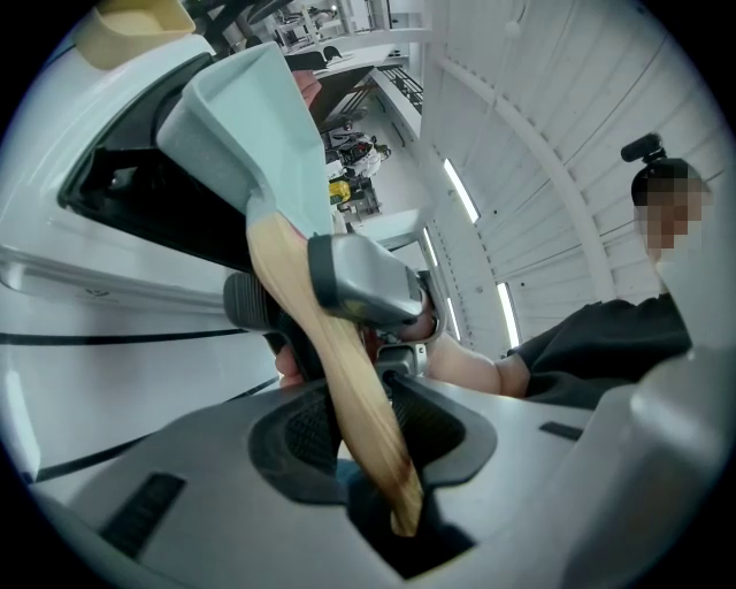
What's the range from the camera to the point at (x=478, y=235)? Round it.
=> about 2.9 m
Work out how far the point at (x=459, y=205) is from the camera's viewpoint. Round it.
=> about 3.2 m
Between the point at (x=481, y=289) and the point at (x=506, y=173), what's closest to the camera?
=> the point at (x=506, y=173)
